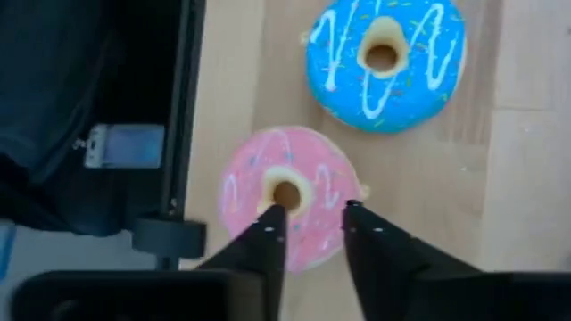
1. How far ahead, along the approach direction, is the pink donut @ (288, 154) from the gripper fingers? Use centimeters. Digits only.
5
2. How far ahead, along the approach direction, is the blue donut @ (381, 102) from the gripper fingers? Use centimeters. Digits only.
5
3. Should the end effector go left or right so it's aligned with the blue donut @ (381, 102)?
right
